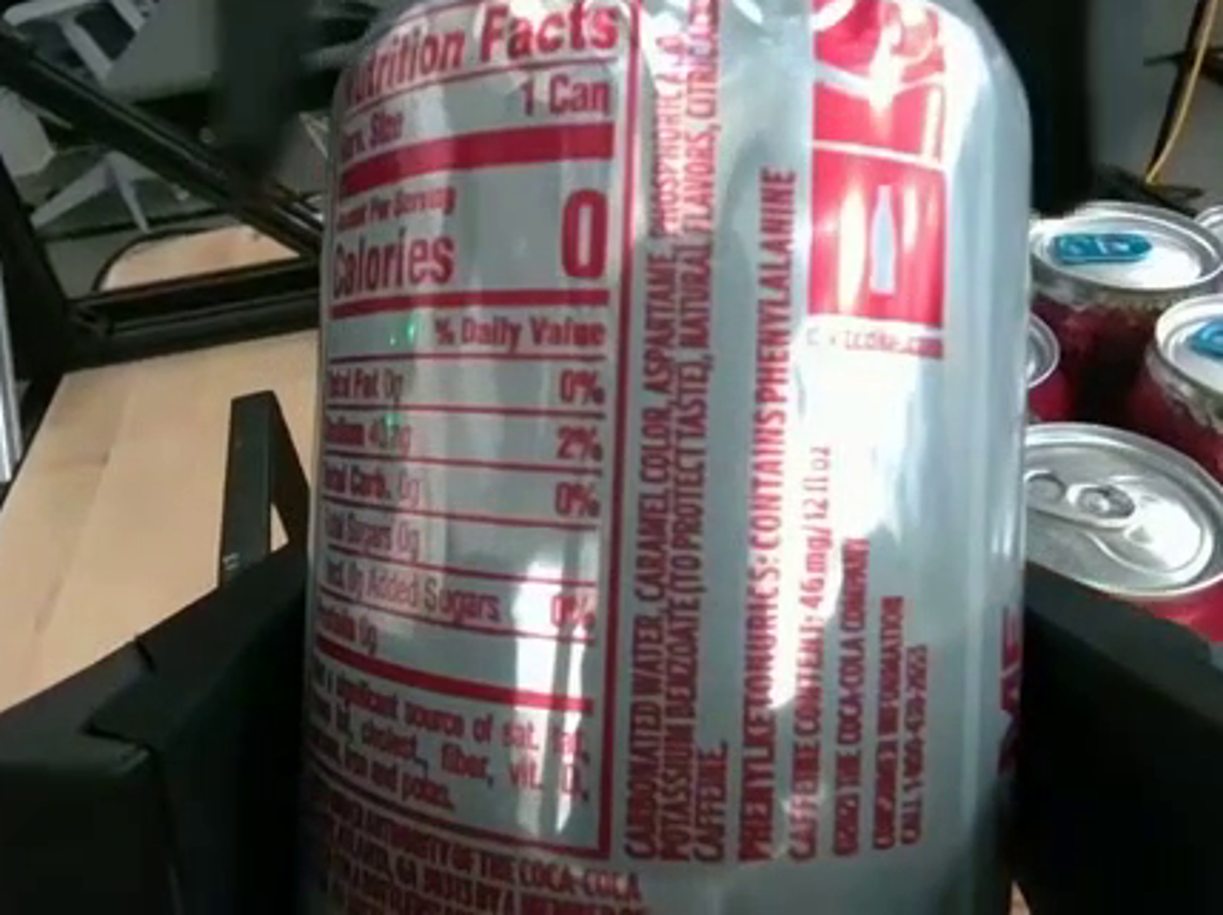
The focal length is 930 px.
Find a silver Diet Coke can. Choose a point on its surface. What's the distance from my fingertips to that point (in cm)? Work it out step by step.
Where the fingertips would meet: pixel (658, 560), depth ≈ 10.9 cm
Silver Diet Coke can: pixel (668, 585), depth ≈ 6.2 cm
Ahead = object depth - fingertip depth = 6.2 - 10.9 = -4.7 cm
Right of the fingertips ≈ -0.4 cm
Down from the fingertips ≈ -0.6 cm
Straight-line distance = √(ahead² + right² + down²) = √((-4.7)² + (-0.4)² + (-0.6)²) = 4.8 cm
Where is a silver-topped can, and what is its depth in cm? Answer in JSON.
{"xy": [1136, 528], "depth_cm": 19.4}
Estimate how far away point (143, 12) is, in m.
2.535
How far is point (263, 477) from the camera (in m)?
0.218
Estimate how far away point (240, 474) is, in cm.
21.8
